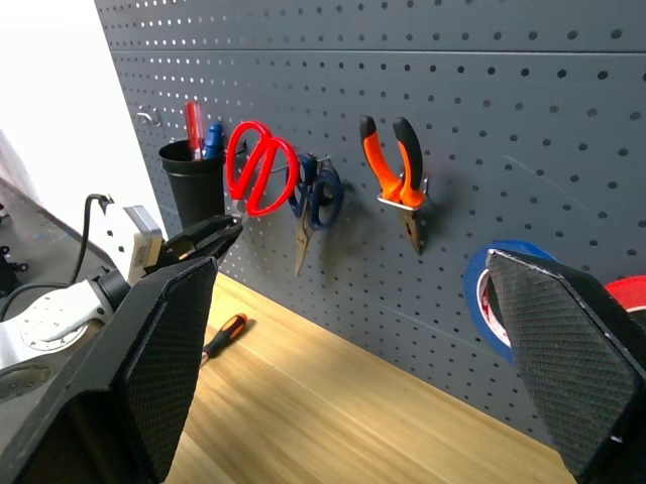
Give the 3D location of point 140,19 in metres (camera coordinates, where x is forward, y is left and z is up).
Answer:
(0.574, 0.257, 0.319)

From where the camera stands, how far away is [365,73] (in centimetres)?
37.7

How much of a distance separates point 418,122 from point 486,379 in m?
0.308

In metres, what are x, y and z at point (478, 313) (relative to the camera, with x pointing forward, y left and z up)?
(0.371, -0.151, -0.069)

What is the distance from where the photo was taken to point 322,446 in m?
0.447

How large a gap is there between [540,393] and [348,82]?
14.33 inches

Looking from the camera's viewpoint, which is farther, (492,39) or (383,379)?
(383,379)

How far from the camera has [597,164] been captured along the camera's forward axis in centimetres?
28.9

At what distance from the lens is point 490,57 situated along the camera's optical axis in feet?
0.990

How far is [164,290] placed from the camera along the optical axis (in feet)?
0.247

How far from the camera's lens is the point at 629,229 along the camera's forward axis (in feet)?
0.967

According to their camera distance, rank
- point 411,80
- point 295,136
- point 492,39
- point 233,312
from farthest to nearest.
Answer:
point 233,312 > point 295,136 > point 411,80 > point 492,39

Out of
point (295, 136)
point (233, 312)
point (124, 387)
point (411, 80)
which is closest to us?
point (124, 387)

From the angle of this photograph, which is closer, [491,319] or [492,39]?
[492,39]

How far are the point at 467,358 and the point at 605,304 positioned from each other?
1.423 feet

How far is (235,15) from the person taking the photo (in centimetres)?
45.2

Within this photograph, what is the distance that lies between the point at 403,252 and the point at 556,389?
376 millimetres

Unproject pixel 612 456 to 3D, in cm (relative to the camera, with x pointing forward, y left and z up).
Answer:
(6.6, -4.9, -3.6)

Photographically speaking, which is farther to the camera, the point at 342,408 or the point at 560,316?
the point at 342,408

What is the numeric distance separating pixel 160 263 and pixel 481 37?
1.074ft

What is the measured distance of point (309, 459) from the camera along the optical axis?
1.430 feet

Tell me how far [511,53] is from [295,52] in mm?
219

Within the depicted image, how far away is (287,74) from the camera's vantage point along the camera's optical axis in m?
0.440
